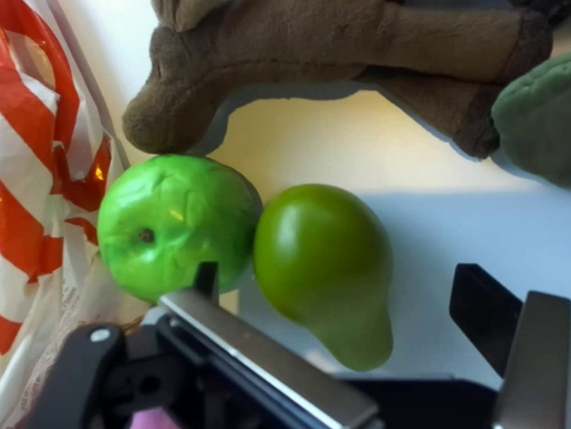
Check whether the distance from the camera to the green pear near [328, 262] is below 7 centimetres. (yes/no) no
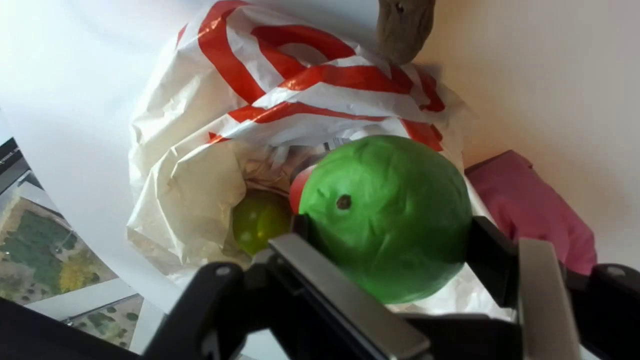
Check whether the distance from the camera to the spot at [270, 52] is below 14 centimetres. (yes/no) no
